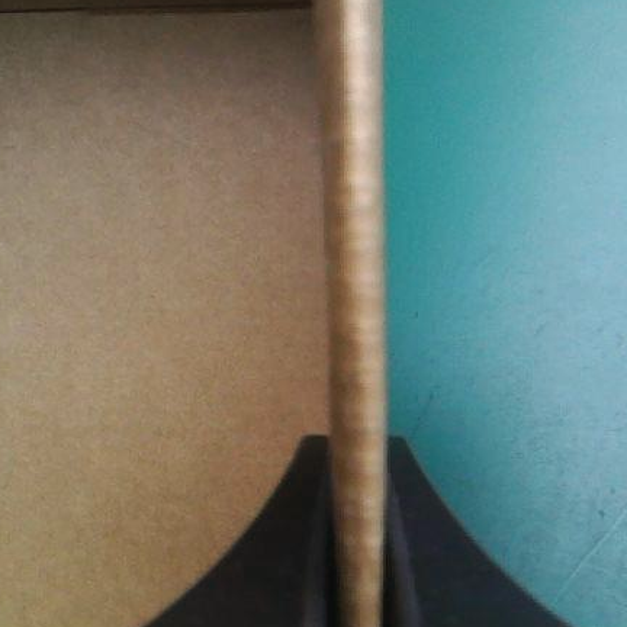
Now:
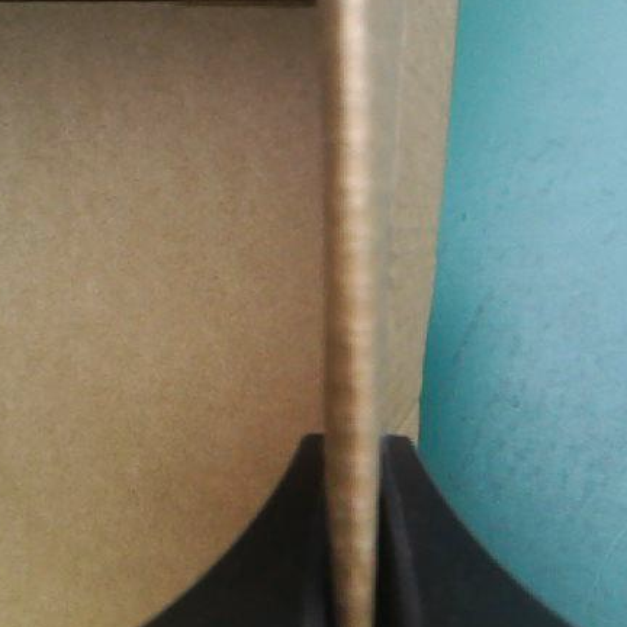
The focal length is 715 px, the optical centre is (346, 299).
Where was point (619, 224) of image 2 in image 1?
[548, 319]
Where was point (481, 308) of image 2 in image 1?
[430, 396]
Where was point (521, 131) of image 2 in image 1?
[464, 240]
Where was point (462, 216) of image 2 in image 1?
[413, 315]
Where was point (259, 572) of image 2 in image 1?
on the gripper
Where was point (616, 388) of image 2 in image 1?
[547, 466]
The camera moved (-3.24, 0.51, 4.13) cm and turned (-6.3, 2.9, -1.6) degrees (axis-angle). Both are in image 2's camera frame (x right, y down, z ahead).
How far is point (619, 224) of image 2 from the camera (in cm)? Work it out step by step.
Match in image 1: (548, 319)
Lens distortion: small
With the camera's turn undone = (548, 319) rotated by (6.3, -2.9, 1.6) degrees = (510, 246)
Disparity in x = 510 - 619 = -109 px
Pixels from centre = 510 - 346 = 164 px
Depth = (focal length * move right - pixels from centre * move ahead) / disparity = (715 * (-3.24) - 164 * 4.13) / (-109) = (-2316.6 - 677.32) / (-109) = -2993.92 / (-109) = 27.5 cm
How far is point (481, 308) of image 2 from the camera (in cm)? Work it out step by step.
Match in image 1: (430, 396)
Lens distortion: small
With the camera's turn undone = (430, 396) rotated by (6.3, -2.9, 1.6) degrees = (391, 318)
Disparity in x = 391 - 481 = -90 px
Pixels from centre = 391 - 346 = 45 px
Depth = (focal length * move right - pixels from centre * move ahead) / disparity = (715 * (-3.24) - 45 * 4.13) / (-90) = (-2316.6 - 185.85) / (-90) = -2502.45 / (-90) = 27.8 cm
